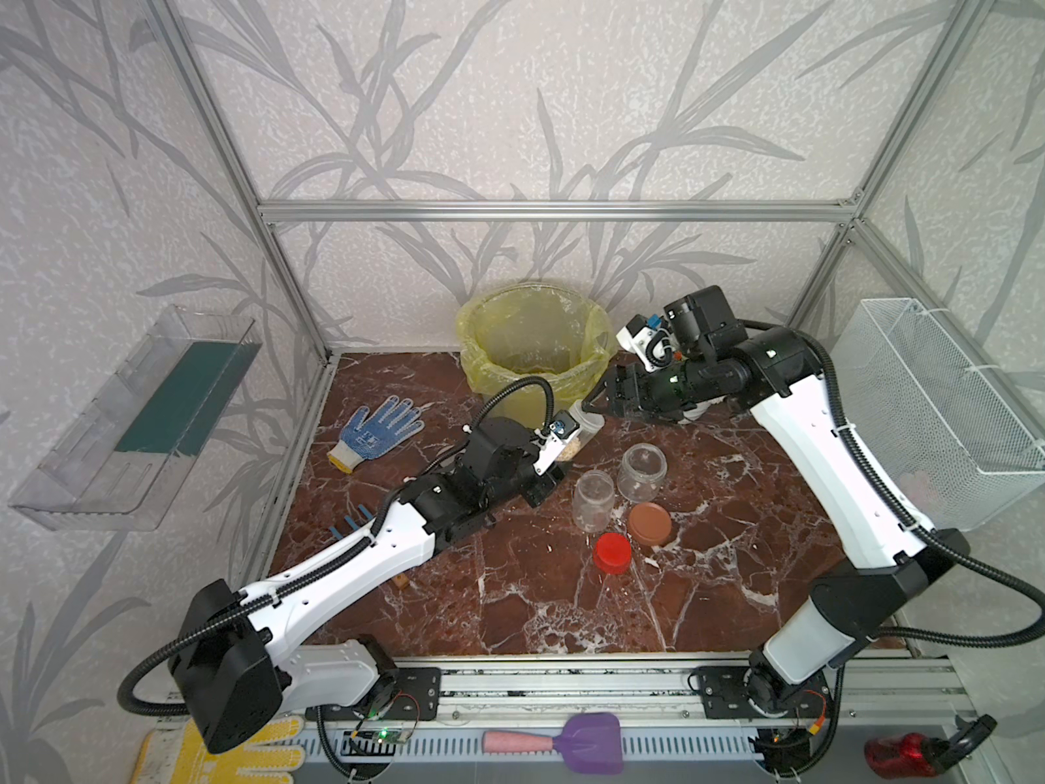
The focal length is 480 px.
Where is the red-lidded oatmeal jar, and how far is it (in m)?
(592, 496), 0.843 m
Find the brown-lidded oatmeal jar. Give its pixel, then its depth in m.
(640, 475), 0.888 m
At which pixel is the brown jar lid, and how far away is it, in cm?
(648, 524), 92.1 cm
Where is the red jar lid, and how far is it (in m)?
(612, 552), 0.886 m
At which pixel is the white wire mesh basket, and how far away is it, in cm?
(957, 438), 62.4 cm
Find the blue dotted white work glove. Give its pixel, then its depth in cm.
(364, 438), 105.9 cm
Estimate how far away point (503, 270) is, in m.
1.094
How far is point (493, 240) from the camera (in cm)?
103.7
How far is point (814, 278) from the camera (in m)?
1.084
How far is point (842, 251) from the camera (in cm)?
101.2
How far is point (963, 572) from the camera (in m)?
0.760
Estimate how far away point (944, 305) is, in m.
0.787
